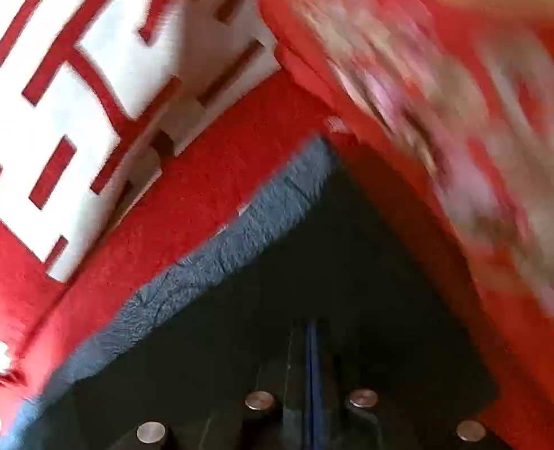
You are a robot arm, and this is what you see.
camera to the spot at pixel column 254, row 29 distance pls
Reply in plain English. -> The spot at pixel column 254, row 29 appears at a camera distance of 272 millimeters.
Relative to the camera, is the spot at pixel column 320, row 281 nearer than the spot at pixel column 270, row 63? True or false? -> true
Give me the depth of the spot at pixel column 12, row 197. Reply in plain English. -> The distance between the lens and the spot at pixel column 12, row 197 is 260 millimeters.
